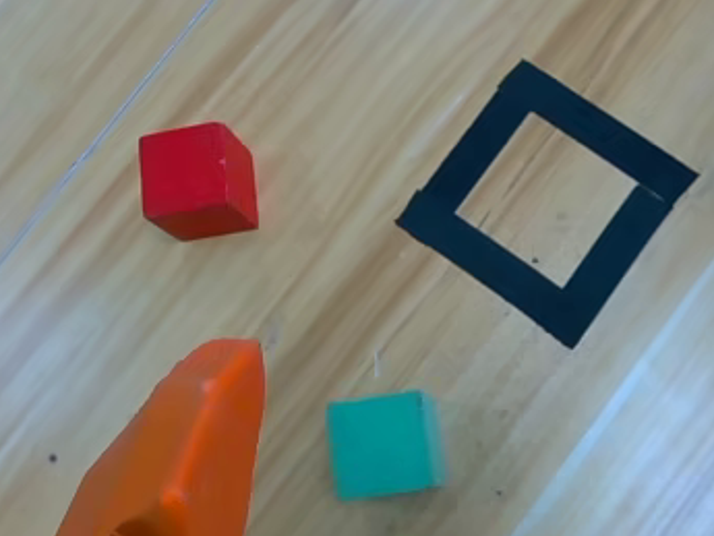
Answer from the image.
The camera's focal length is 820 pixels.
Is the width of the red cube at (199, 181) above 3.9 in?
nope
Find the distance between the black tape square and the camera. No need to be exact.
around 15 in
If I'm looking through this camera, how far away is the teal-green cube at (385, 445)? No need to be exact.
around 13 in
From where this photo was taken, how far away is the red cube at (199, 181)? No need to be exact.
around 14 in
